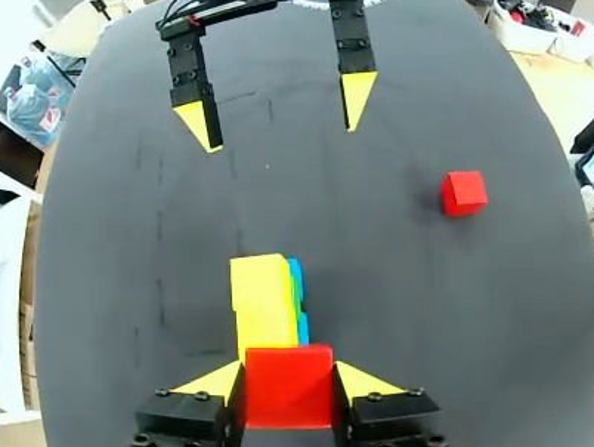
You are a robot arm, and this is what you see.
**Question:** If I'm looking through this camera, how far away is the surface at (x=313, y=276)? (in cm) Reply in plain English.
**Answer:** The camera is separated from the surface at (x=313, y=276) by 25.8 cm.

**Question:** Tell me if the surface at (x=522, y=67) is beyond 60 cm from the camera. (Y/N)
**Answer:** Y.

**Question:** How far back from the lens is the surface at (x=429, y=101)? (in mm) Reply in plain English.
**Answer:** In this image, the depth of the surface at (x=429, y=101) is roughly 303 mm.

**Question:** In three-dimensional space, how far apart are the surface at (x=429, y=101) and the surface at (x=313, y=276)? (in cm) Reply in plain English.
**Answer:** Between the surface at (x=429, y=101) and the surface at (x=313, y=276), the distance is 22.7 cm.

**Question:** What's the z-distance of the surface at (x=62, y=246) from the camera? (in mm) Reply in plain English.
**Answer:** In camera coordinates, the surface at (x=62, y=246) has a depth of 308 mm.

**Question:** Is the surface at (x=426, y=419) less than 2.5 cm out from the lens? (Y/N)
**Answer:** N.

